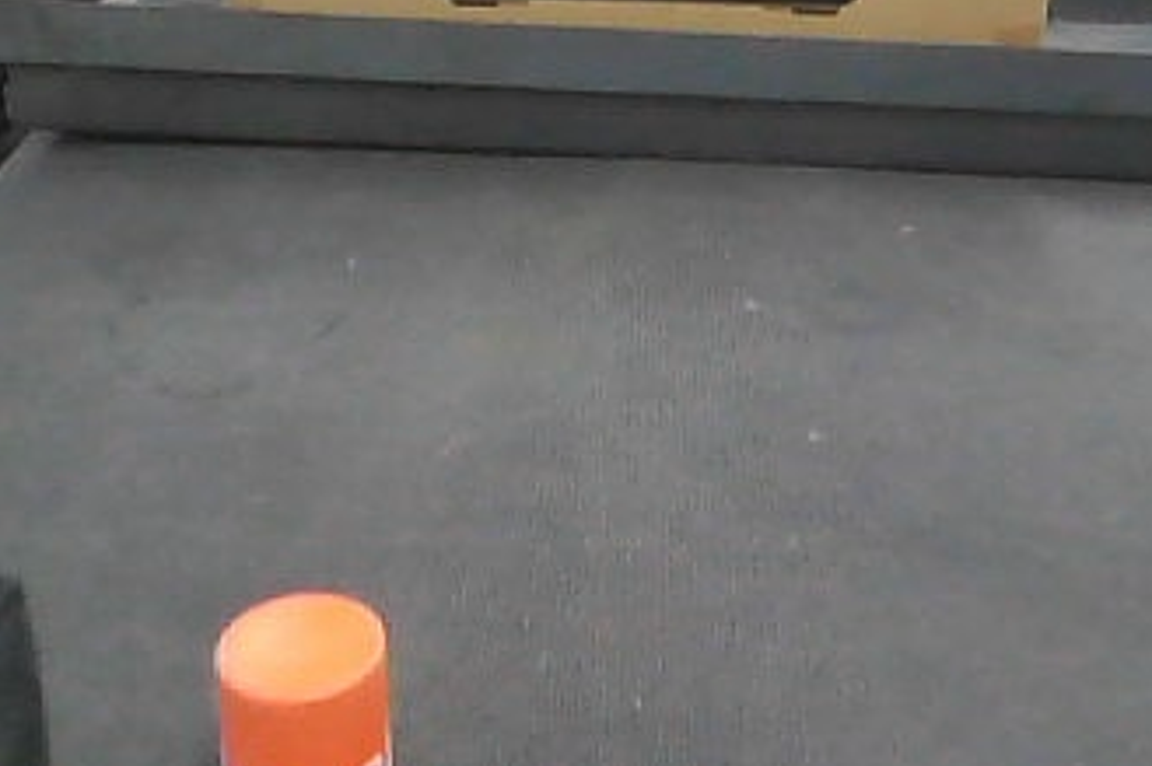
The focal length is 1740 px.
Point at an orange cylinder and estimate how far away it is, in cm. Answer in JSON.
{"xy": [299, 659], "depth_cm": 46.5}
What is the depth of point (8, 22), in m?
0.95
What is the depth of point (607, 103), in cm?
96.8
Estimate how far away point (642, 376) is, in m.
0.76
